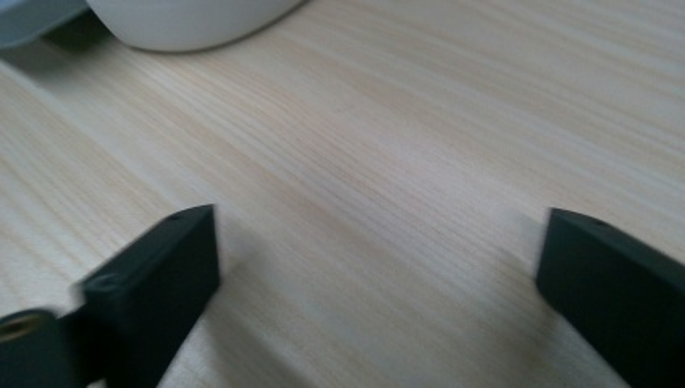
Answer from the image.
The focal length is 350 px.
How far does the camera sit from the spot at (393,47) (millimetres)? 141
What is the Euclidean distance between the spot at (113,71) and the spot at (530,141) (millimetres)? 156
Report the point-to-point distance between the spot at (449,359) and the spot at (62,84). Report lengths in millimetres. 163
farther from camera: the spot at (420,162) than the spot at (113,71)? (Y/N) N
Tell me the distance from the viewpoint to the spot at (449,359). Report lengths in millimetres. 88
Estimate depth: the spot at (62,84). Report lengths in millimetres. 132
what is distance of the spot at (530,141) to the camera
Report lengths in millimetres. 118
